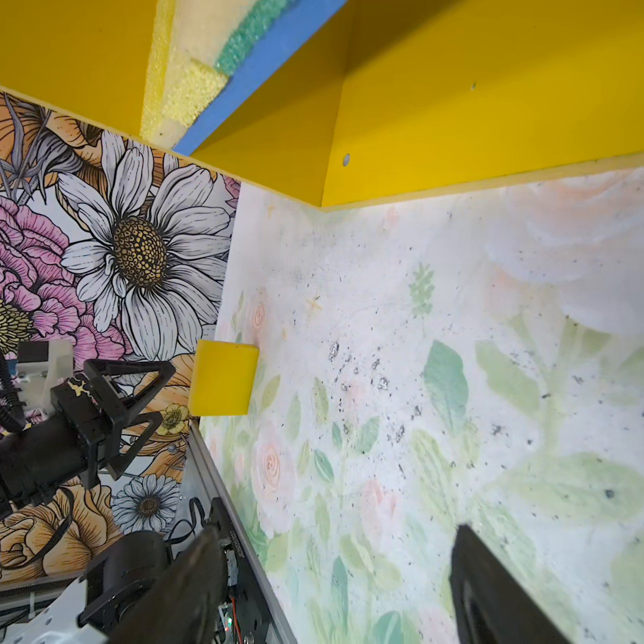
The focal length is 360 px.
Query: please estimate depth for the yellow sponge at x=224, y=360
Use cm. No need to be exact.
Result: 44cm
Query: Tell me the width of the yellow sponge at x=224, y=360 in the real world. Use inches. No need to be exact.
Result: 3in
